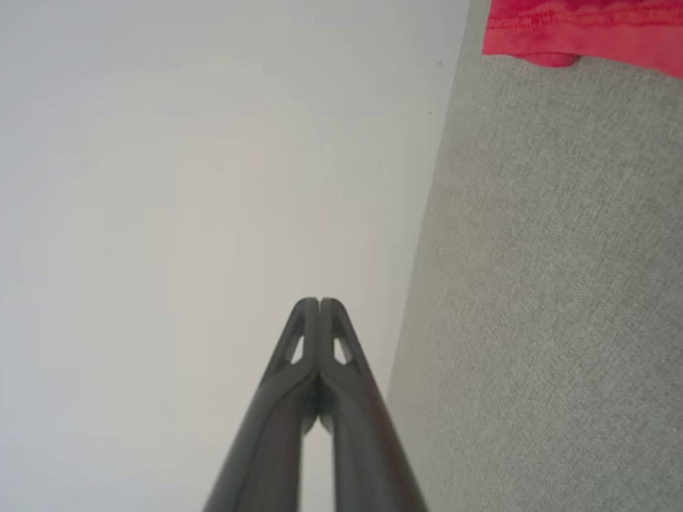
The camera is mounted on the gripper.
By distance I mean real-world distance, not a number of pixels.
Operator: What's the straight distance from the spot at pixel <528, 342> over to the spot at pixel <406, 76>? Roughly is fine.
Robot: approximately 17 inches
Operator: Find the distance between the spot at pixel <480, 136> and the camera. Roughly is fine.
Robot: approximately 11 inches
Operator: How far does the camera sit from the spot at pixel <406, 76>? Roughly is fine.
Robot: approximately 22 inches
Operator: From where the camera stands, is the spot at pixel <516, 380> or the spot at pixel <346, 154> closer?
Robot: the spot at pixel <516, 380>
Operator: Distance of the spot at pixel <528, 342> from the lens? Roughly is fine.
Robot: approximately 9 inches
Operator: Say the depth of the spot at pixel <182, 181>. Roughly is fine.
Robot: approximately 22 inches
